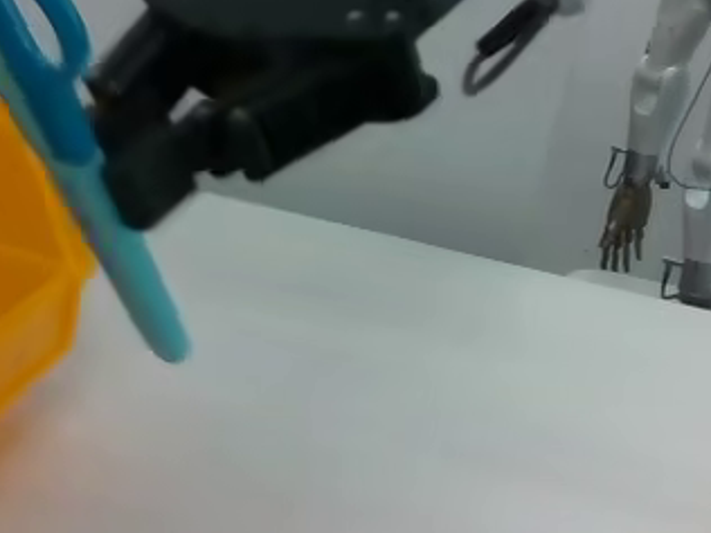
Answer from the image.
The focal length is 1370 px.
quick check: the point at [667, 86] or the point at [253, 464] closer to cam? Answer in a sentence. -> The point at [253, 464] is nearer the lens.
What is the distance between the camera and the point at [163, 253]? Answer in a sentence. -> I'd say 0.746 metres.
From where this photo was taken, how far away is the point at [205, 493]? Tell me briefly. -> Close to 0.521 metres.
Need the farther of the point at [552, 500] and the point at [295, 345] from the camera. Answer in a sentence. -> I'd go with the point at [295, 345].
What's the range from the camera to the point at [694, 288]? Tell me briefly. -> Looks like 2.065 metres.
